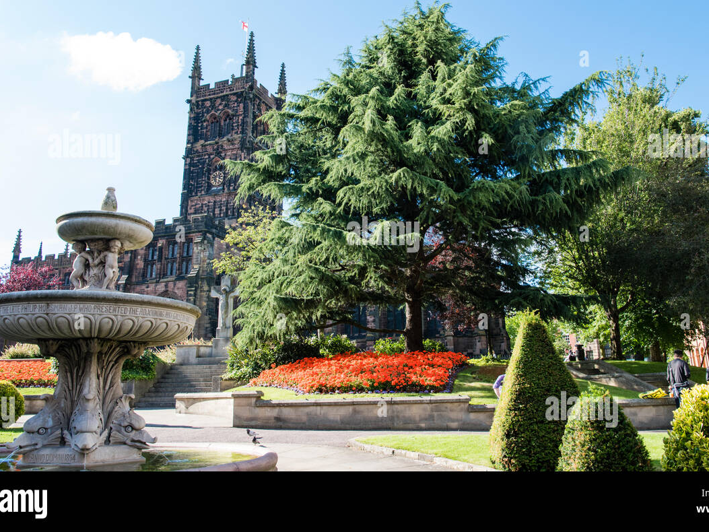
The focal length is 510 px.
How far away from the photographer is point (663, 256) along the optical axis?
19.7 m

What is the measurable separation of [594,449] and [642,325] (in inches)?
970

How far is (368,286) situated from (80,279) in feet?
37.2

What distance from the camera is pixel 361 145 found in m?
14.7

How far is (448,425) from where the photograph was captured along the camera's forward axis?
1228 cm

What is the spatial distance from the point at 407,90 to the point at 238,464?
1490cm

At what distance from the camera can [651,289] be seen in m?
22.1

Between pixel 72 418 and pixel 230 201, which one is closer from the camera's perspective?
pixel 72 418

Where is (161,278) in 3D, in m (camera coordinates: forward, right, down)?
(50.27, -18.32, 1.18)

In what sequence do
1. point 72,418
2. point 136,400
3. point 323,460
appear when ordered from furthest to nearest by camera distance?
point 136,400 > point 323,460 > point 72,418

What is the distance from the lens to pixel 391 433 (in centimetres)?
1196

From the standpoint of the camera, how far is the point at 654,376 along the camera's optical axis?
18.8 m

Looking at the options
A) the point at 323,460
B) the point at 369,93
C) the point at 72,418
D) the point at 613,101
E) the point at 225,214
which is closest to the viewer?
the point at 72,418

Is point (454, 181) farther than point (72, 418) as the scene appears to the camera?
Yes

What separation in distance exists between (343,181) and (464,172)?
3.95m

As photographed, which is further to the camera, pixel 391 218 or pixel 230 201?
pixel 230 201

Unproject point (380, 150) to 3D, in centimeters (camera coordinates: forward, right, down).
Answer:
(1500, 76, -337)

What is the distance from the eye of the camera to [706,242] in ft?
61.6

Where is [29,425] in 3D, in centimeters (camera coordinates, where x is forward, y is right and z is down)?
(651, -395, 194)

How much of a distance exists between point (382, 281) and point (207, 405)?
265 inches

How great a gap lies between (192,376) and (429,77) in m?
15.9

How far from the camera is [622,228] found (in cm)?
2379

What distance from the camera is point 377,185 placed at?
14.7 m
